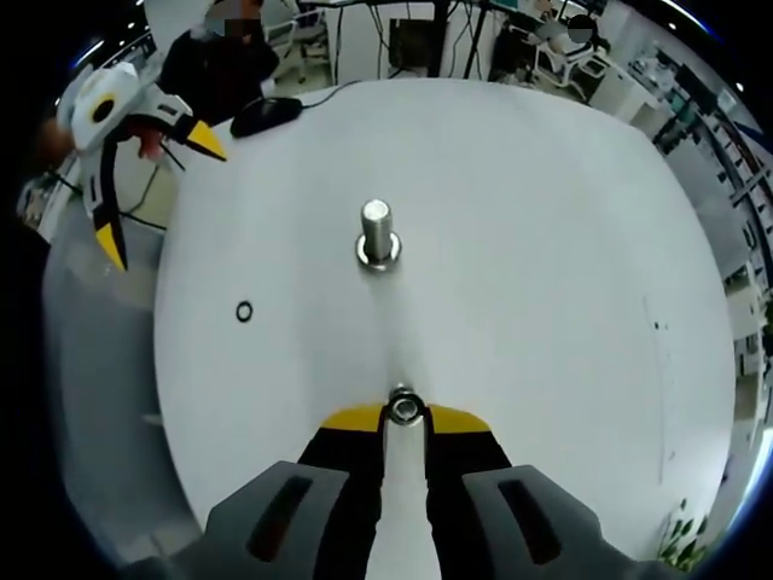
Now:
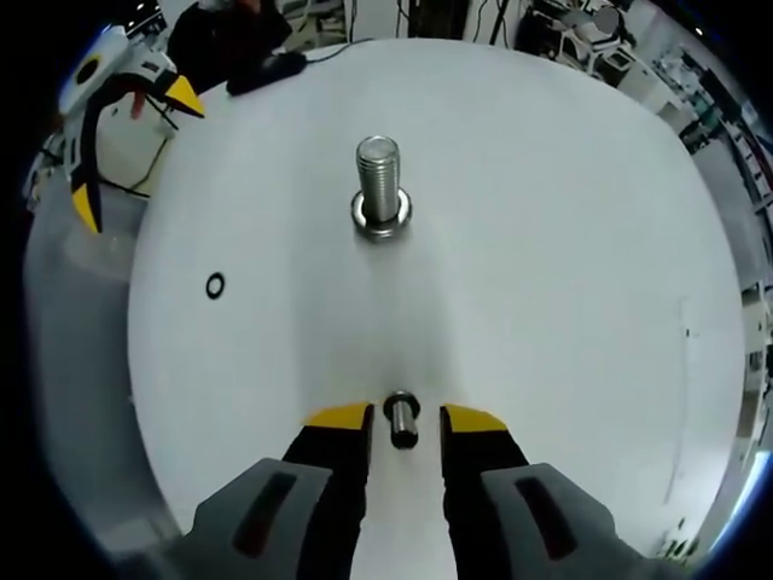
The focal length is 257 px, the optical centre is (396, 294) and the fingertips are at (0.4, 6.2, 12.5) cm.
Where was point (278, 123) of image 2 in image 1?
[282, 166]
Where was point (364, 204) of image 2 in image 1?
[365, 245]
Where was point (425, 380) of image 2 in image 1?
[418, 385]
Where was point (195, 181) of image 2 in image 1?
[212, 219]
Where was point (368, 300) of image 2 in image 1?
[372, 320]
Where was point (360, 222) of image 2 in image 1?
[363, 259]
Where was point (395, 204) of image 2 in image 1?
[389, 246]
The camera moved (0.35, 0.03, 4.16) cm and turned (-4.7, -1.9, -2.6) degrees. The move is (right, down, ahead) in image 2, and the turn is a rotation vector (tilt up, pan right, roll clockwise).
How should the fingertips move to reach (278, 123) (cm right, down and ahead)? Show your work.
In image 1: (282, 166)
Lens distortion: too large to triangulate
Estimated depth ≈ 18.6 cm
Right of the camera ≈ -11.3 cm
Down from the camera ≈ -16.4 cm
Offset = (right, down, depth) − fingertips = (-11.3, -16.4, 18.6) − (0.4, 6.2, 12.5) = (-11.7, -22.6, 6.1) cm
Is that point where the fingertips would close? no
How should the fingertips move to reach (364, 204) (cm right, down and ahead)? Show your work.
In image 1: (365, 245)
Lens distortion: too large to triangulate
Estimated depth ≈ 13.7 cm
Right of the camera ≈ -1.8 cm
Down from the camera ≈ -5.1 cm
Offset = (right, down, depth) − fingertips = (-1.8, -5.1, 13.7) − (0.4, 6.2, 12.5) = (-2.2, -11.3, 1.2) cm
Is that point where the fingertips would close? no
